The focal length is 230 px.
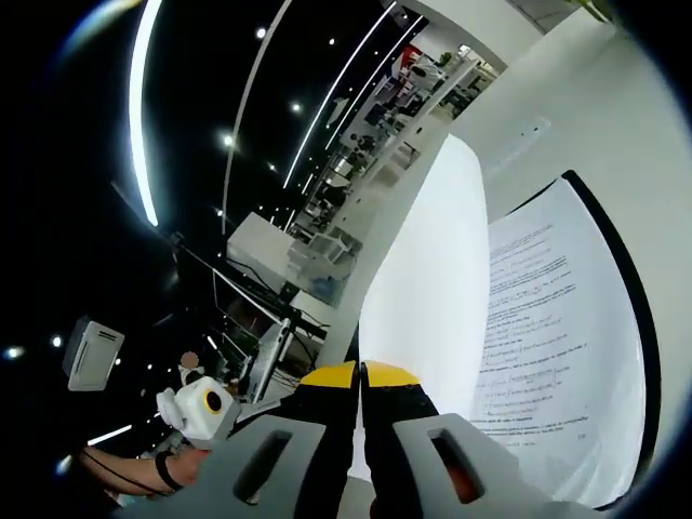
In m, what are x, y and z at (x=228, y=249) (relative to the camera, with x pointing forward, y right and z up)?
(4.409, -2.719, 0.334)

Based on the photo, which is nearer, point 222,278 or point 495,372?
point 495,372

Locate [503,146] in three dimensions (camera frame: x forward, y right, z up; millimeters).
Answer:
(325, 284, 226)

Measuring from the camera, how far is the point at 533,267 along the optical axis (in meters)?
0.167

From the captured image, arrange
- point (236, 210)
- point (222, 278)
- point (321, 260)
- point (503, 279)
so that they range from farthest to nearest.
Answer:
point (236, 210) → point (321, 260) → point (222, 278) → point (503, 279)

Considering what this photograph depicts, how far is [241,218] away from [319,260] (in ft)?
7.503

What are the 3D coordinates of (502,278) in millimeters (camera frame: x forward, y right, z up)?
(200, 152, -14)

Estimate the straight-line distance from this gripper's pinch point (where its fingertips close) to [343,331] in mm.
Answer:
450

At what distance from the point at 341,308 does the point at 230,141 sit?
3248 millimetres

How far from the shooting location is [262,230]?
462.8cm

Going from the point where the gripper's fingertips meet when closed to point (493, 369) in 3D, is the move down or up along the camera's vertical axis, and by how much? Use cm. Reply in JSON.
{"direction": "down", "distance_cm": 2.6}

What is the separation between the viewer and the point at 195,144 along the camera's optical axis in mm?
2175

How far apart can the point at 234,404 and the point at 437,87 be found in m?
4.739

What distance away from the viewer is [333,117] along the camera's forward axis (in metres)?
4.830

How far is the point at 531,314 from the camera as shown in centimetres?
14.7

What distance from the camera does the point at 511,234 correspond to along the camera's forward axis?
21.5 centimetres

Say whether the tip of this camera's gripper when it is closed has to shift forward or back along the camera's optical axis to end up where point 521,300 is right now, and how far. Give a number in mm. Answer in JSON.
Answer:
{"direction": "forward", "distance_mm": 39}

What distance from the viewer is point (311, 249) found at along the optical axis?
363.1 cm

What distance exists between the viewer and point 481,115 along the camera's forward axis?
494 millimetres

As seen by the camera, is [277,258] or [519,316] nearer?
[519,316]

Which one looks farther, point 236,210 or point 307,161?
point 307,161

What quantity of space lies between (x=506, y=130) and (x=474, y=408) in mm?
492

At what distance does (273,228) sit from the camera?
15.550ft

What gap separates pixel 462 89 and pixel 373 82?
2.406 m

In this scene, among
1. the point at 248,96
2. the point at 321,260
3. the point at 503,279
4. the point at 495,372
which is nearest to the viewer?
the point at 495,372

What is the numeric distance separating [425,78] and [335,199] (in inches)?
128.47

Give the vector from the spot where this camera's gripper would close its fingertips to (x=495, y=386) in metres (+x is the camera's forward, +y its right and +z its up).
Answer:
(0.013, 0.110, -0.036)
